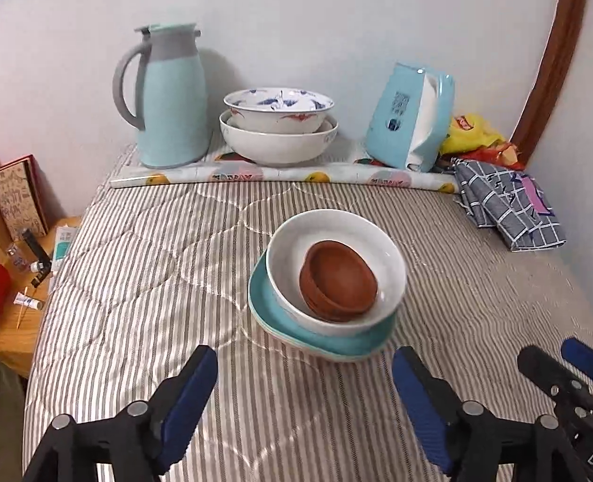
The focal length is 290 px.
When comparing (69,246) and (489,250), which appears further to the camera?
(489,250)

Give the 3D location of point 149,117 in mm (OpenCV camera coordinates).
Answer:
(-225, -197, 379)

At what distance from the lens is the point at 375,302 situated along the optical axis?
24.4cm

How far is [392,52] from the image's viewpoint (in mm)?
482

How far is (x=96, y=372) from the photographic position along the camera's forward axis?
0.691 ft

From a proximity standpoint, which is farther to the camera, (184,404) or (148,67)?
(148,67)

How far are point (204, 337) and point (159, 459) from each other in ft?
0.691

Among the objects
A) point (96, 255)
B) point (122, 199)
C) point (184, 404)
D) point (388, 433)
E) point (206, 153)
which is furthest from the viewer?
point (206, 153)

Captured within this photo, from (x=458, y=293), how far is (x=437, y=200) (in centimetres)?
20.5

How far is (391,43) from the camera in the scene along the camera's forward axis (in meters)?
0.467

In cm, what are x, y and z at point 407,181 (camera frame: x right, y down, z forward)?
(18.7, -10.5, 46.4)

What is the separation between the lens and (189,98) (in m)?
0.393

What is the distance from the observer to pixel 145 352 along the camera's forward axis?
0.237m

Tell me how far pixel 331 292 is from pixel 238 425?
0.140 meters

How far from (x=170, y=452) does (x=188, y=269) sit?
0.268 metres

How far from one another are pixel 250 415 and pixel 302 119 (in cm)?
37.7

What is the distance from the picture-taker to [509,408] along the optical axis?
21.8cm

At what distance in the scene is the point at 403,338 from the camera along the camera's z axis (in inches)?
10.84

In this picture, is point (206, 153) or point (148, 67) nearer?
point (148, 67)

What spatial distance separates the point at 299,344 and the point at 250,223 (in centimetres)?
18.9

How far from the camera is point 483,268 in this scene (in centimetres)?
36.8

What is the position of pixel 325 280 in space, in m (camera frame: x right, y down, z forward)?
(0.025, 0.034, 0.249)

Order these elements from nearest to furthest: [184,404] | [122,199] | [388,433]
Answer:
1. [184,404]
2. [388,433]
3. [122,199]
